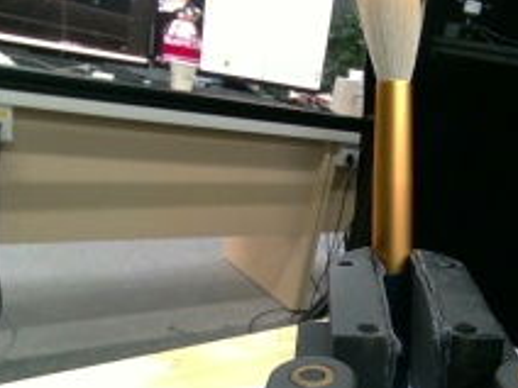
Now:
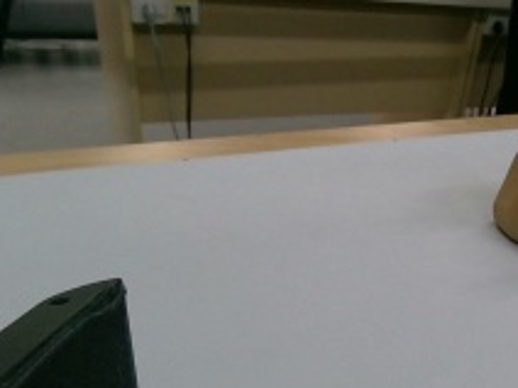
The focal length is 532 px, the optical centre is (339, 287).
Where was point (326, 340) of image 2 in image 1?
out of view
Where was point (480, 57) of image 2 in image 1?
[334, 185]
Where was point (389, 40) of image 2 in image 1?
[239, 166]
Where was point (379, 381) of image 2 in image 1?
out of view
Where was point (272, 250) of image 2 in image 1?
out of view
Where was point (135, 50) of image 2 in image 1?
out of view
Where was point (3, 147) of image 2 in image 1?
out of view
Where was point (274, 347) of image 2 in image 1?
out of view
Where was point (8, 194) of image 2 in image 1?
out of view
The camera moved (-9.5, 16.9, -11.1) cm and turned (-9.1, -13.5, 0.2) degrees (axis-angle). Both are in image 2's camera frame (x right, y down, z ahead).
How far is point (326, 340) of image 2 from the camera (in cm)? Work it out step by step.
Match in image 1: out of view, so can't triangulate
Depth ≈ 24.8 cm
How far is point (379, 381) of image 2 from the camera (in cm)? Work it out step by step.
Match in image 1: out of view, so can't triangulate
Depth ≈ 22.9 cm
